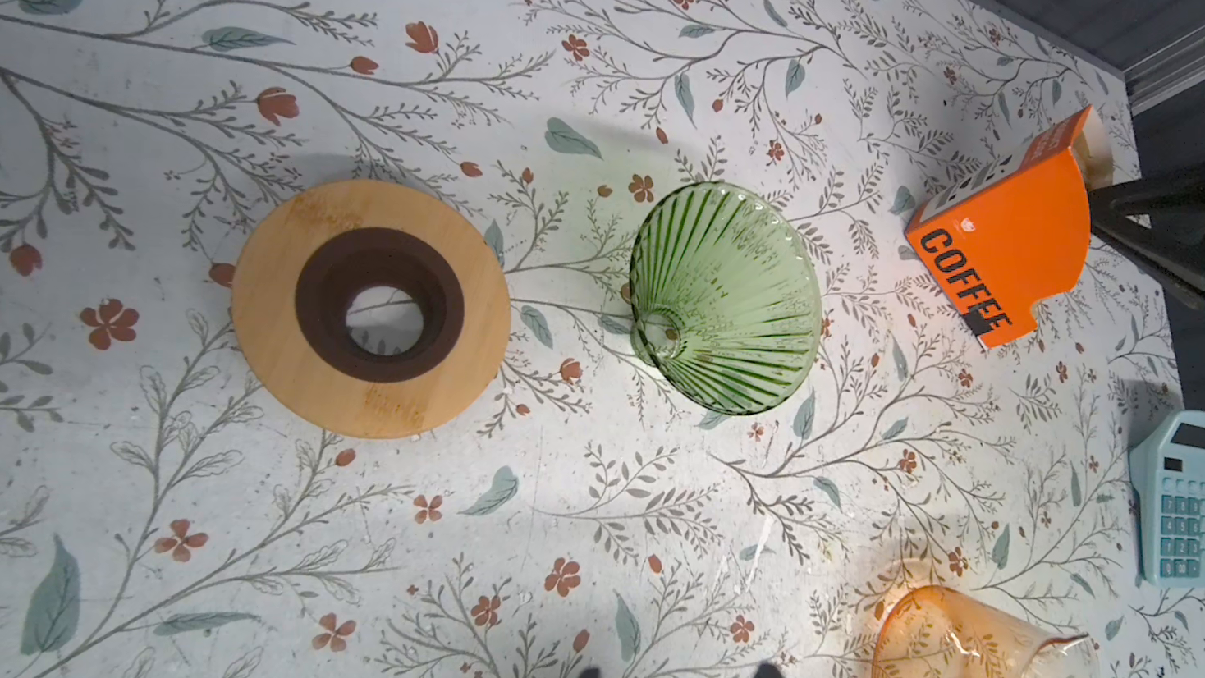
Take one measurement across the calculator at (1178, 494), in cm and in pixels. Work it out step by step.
Physical span: about 14.5 cm
Edges: (1165, 586), (1190, 411)
Apparent span = sqrt((1190 - 1165)^2 + (586 - 411)^2) = 177 px
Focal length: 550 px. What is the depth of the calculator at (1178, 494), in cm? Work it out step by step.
Distance = focal length * physical span / apparent span = 550 * 14.5 / 177 = 45.1 cm
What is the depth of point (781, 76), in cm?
38.2
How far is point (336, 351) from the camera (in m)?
0.215
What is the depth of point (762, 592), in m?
0.312
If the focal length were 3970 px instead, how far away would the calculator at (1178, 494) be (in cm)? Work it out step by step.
Distance = focal length * physical span / apparent span = 3970 * 14.5 / 177 = 325.2 cm
